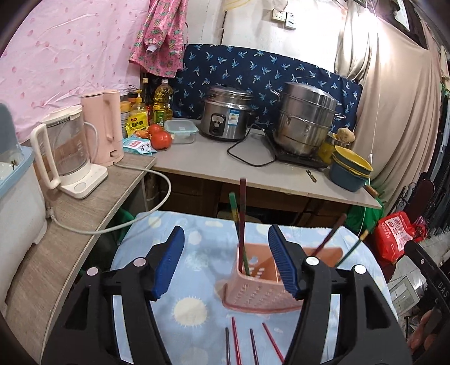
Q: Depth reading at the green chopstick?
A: about 21.8 cm
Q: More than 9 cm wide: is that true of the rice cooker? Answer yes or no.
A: yes
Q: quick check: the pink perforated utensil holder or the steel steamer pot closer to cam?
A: the pink perforated utensil holder
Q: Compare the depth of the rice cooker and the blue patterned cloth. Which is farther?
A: the rice cooker
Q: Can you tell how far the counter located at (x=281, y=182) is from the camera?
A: about 61.8 cm
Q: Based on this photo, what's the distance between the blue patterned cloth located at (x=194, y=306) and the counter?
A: about 50.3 cm
